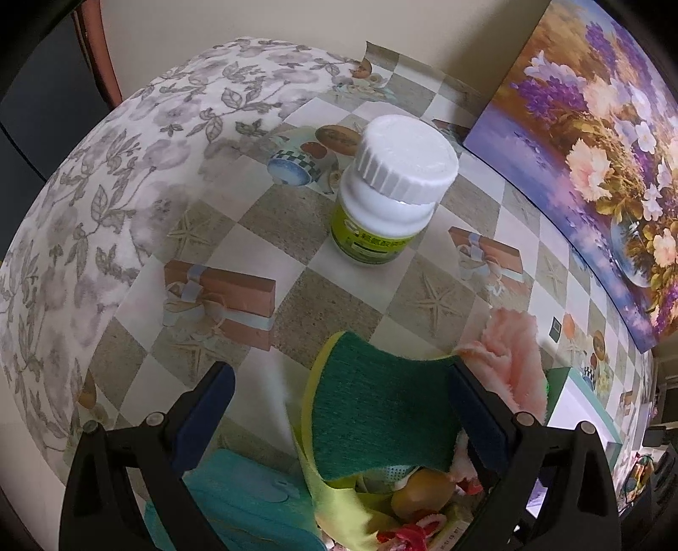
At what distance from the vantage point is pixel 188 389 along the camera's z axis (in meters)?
0.15

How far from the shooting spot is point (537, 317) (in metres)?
0.21

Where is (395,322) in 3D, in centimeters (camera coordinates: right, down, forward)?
(4.3, 2.3, 18.9)

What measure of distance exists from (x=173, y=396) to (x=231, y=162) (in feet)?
0.68

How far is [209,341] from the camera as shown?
166 millimetres

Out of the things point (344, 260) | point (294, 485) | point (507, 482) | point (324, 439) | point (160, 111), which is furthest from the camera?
point (160, 111)

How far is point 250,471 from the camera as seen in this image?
125mm

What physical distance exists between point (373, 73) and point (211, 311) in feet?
1.20

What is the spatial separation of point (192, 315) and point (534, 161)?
0.39m

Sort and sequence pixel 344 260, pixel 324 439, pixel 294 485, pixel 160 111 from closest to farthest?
pixel 324 439 → pixel 294 485 → pixel 344 260 → pixel 160 111

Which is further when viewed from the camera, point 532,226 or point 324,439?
point 532,226

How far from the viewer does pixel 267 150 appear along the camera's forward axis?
217 mm

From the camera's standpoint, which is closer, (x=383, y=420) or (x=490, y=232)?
(x=383, y=420)

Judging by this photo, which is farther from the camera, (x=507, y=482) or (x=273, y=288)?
(x=273, y=288)

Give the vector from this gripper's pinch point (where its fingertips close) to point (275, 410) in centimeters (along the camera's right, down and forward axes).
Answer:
(-4.2, 4.6, 3.0)

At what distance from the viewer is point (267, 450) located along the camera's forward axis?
151mm

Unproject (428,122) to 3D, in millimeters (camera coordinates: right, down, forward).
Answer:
(116, -216, 267)

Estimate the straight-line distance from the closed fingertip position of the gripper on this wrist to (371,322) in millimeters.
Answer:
63

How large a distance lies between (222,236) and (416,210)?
0.478ft

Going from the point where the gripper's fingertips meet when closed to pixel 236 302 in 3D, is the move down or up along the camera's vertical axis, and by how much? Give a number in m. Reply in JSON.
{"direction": "up", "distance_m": 0.027}

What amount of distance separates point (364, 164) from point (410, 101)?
269mm

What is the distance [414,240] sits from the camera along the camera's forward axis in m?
0.21

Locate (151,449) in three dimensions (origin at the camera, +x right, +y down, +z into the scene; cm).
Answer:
(-5.2, 4.4, 4.8)

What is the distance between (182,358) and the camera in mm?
159

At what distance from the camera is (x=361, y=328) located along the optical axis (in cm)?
18.5

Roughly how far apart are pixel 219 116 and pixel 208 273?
19.4 centimetres

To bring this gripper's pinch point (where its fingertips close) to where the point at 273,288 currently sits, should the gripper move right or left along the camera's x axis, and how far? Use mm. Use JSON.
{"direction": "left", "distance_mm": 46}
